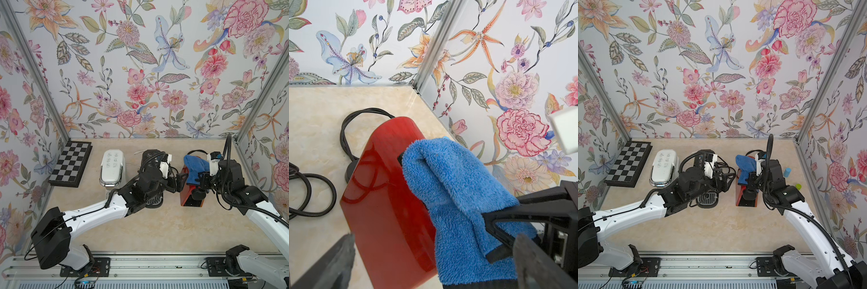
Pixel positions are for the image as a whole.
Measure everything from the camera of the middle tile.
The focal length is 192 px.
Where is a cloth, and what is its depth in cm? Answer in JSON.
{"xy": [460, 195], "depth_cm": 16.6}
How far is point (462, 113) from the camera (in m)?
0.713
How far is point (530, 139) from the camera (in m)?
0.571
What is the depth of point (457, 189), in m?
0.164
